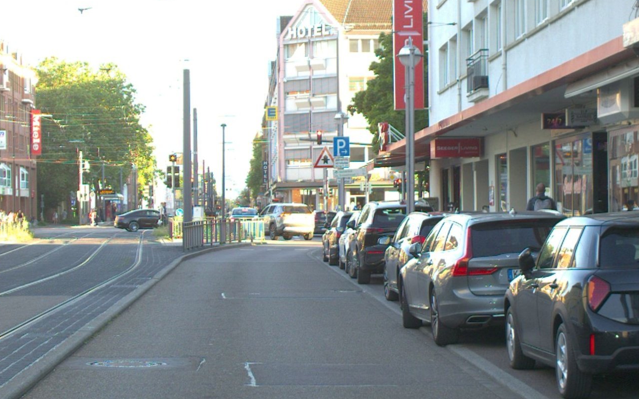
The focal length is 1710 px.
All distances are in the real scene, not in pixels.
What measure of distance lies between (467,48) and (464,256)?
3663 centimetres

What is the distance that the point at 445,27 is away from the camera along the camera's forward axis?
196ft

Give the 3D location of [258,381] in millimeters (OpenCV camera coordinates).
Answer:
(-539, 1611, 15159)

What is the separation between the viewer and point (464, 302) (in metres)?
18.4

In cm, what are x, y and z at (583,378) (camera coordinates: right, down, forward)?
(202, 137, 1315)

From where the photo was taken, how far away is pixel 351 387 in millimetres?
14711

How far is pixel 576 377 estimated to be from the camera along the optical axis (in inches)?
530

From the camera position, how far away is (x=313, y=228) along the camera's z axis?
76009 millimetres

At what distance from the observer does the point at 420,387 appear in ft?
48.5

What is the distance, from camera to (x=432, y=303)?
68.0ft

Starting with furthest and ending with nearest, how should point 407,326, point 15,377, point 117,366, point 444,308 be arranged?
point 407,326 > point 444,308 > point 117,366 > point 15,377

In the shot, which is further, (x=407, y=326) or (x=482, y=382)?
(x=407, y=326)

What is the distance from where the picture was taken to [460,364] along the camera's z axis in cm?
1715

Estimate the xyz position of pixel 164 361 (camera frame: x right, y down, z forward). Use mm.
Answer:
(-1569, 1629, 17221)

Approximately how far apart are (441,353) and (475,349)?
19.4 inches

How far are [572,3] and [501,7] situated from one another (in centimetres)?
1007

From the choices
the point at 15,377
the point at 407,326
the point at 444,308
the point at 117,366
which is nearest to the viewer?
the point at 15,377

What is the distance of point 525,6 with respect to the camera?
42.3 metres

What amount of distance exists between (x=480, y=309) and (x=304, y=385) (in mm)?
3697

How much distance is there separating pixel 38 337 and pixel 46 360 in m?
2.81

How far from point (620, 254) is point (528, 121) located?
1012 inches

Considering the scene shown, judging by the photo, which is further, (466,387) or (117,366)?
(117,366)
